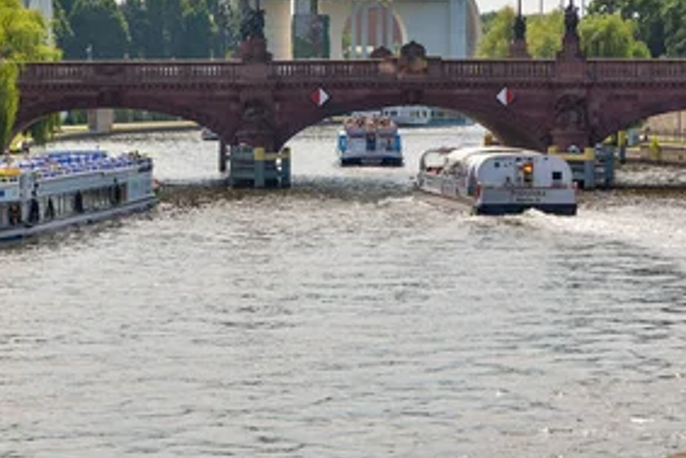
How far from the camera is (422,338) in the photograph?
206 feet

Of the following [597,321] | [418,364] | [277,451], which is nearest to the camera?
[277,451]

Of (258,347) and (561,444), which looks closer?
(561,444)

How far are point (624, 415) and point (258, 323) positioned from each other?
1873 centimetres

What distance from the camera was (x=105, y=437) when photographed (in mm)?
46017

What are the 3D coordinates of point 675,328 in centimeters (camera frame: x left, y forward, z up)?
(-920, 6544, -276)

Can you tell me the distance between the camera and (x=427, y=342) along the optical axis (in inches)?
2424

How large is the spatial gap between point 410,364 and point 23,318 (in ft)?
47.6

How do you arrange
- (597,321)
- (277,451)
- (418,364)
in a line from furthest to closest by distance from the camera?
(597,321) > (418,364) > (277,451)

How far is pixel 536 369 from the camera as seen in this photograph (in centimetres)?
5673

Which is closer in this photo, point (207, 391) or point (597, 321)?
point (207, 391)

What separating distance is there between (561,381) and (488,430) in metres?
7.86

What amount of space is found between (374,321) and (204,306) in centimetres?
628

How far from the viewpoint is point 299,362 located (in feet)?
191

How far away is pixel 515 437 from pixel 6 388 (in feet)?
42.0

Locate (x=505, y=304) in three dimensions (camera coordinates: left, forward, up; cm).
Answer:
(-494, 7157, -229)

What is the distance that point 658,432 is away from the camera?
155 feet

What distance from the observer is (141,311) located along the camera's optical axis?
225 ft

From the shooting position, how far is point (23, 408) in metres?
49.9

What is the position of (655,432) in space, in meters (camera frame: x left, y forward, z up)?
(-6.27, 47.35, -4.09)

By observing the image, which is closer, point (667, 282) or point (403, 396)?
point (403, 396)

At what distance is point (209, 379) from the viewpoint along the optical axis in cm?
5449

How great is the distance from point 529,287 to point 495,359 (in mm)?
18687
